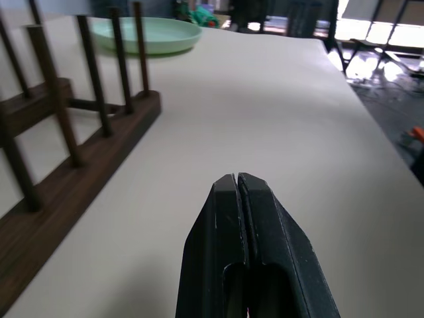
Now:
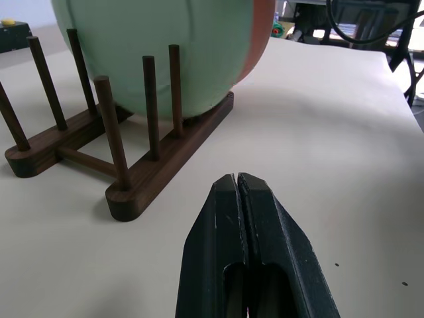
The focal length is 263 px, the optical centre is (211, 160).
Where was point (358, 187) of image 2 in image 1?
[321, 199]
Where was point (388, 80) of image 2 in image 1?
[329, 66]
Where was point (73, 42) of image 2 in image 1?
out of view
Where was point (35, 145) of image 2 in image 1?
out of view
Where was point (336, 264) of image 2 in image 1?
out of view
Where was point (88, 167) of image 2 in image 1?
out of view
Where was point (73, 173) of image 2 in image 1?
out of view
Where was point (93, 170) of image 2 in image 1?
out of view
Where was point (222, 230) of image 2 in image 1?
on the gripper
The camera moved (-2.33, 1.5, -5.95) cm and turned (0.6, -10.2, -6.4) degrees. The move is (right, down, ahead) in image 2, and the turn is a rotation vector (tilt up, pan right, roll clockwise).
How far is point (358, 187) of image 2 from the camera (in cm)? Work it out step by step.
Match in image 1: (321, 199)
Lens distortion: small
With the camera's turn undone = (321, 199) rotated by (-0.6, 10.2, 6.4) degrees = (375, 222)
Shift in y = 222 - 187 = 35 px
Pixels from centre = 222 - 160 = 62 px
Depth = (focal length * move down - pixels from centre * move ahead) / shift = (263 * 1.5 - 62 * (-5.95)) / 35 = (394.5 - (-368.9)) / 35 = 763.4 / 35 = 21.8 cm
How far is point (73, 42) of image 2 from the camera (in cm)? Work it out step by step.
Match in image 1: out of view, so can't triangulate
Depth by eye: about 23.3 cm
